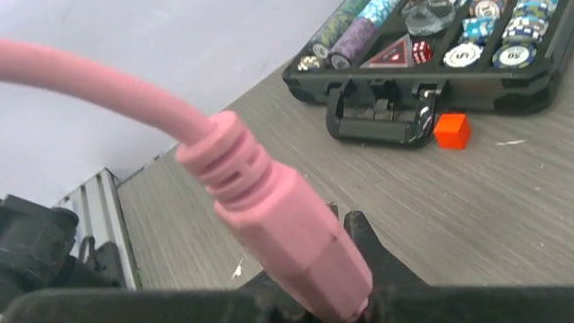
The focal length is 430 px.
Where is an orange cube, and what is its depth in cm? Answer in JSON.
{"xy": [452, 131], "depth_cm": 41.1}
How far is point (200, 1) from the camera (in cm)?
67.9
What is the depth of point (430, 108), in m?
0.430
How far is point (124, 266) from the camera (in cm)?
50.9
